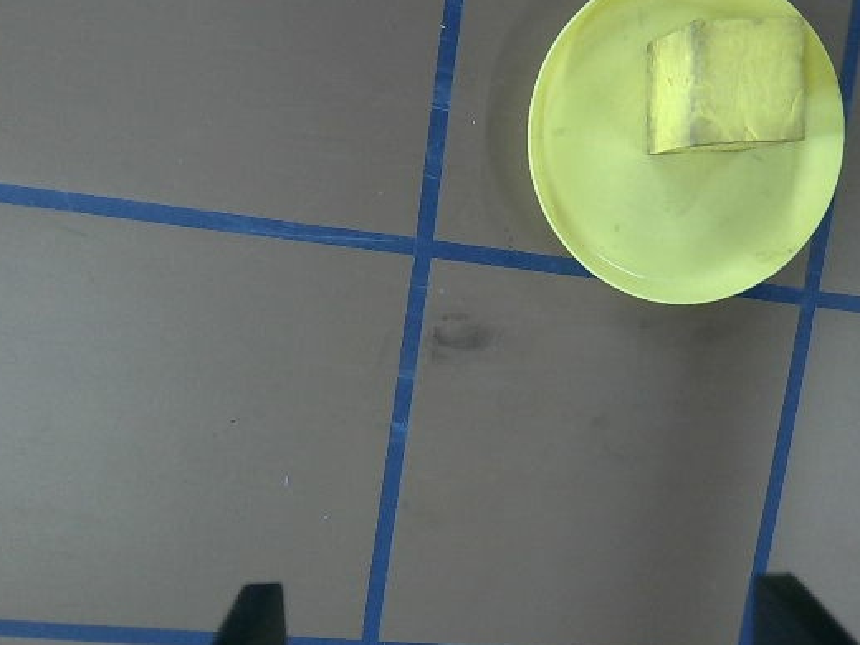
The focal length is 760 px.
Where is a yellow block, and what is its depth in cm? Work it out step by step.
Position in the image: (723, 81)
Edge pixels: (645, 88), (805, 82)
Size in the image = √((805 − 645)² + (88 − 82)²) = 160 px
Actual size ≈ 8.3 cm
Depth = focal length × actual size ÷ size in the image = 760 × 8.3 ÷ 160 = 39.4 cm
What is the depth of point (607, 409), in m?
0.454
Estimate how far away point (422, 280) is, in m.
0.429
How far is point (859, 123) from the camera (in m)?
0.453
